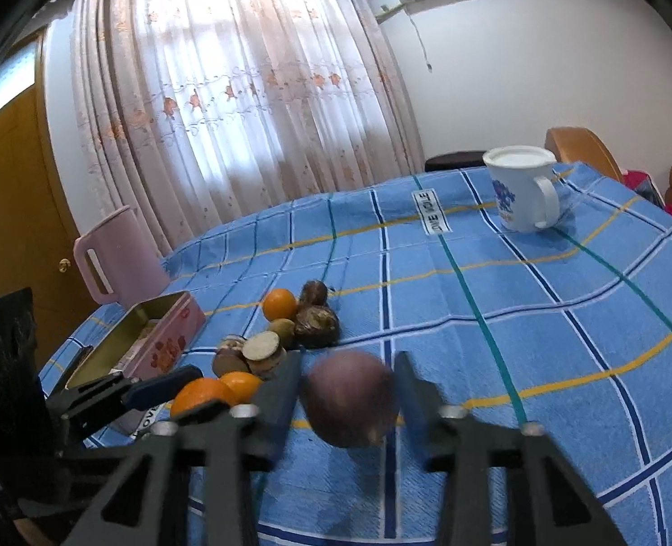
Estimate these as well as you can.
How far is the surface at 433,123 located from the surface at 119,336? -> 263cm.
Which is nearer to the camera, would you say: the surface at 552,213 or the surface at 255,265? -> The surface at 552,213.
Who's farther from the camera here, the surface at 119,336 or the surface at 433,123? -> The surface at 433,123.
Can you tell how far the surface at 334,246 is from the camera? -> 41cm.
